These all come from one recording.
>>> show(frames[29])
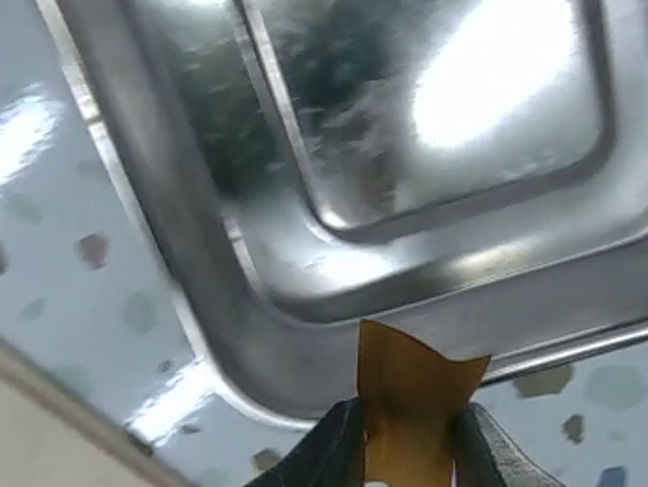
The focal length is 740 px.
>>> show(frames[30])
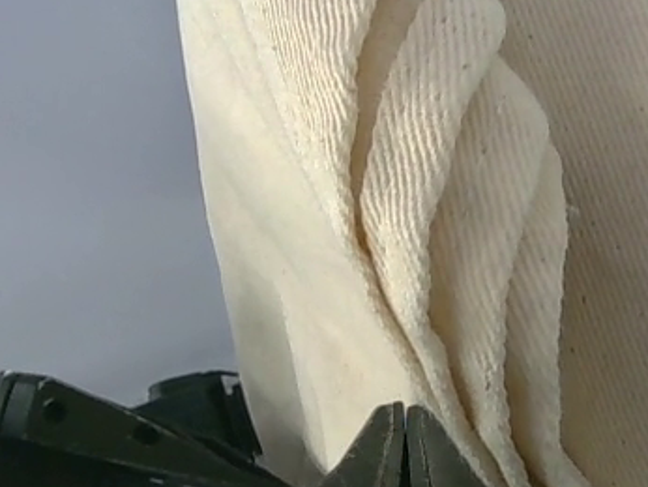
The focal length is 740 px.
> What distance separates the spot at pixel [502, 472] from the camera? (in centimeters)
9.7
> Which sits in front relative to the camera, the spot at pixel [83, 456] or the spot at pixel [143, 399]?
spot at pixel [83, 456]
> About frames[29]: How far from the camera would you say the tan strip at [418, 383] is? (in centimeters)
13.4
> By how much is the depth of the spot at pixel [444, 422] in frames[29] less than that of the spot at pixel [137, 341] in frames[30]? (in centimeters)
75.7
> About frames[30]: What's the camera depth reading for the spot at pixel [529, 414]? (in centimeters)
9.5
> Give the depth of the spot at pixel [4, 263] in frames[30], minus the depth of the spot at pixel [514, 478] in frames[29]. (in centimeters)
68.6
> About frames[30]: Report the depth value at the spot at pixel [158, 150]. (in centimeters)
76.7
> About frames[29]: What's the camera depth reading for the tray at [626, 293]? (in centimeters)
20.1
